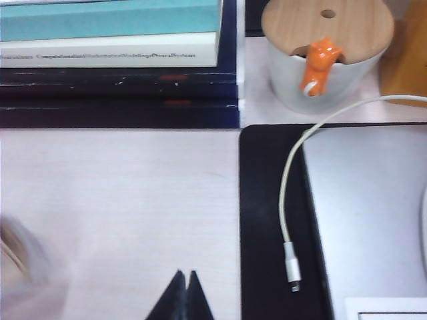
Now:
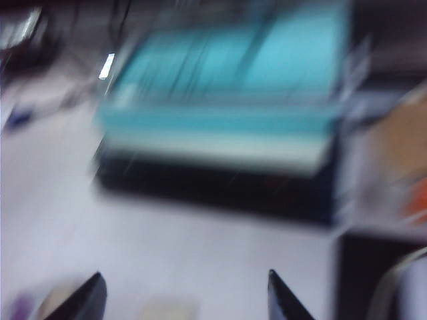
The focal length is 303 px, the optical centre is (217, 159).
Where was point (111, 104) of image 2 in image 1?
out of view
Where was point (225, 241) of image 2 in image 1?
[125, 153]
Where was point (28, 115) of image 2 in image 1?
out of view
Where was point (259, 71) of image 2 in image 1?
out of view
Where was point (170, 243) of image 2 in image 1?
[59, 165]
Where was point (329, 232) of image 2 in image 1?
[234, 129]
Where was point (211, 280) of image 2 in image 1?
[111, 193]
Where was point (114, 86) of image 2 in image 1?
out of view
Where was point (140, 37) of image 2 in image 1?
out of view
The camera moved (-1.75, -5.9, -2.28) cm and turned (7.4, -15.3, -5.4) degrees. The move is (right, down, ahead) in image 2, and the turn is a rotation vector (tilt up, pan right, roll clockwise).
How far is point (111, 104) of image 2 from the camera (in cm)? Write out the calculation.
Match in image 1: out of view, so can't triangulate
Depth by eye ≈ 34.1 cm
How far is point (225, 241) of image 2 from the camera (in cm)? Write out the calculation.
Match in image 1: (125, 153)
Lens distortion: small
Corrected for the turn = (125, 153) rotated by (-7.4, 15.3, 5.4) degrees = (207, 187)
Disparity in y = 187 - 241 = -54 px
Pixels from centre = 187 - 159 = 28 px
Depth = (focal length · move down - pixels from centre · move ahead) / disparity = (303 · (-5.9) - 28 · (-2.28)) / (-54) = (-1787.7 - (-63.84)) / (-54) = -1723.86 / (-54) = 31.9 cm
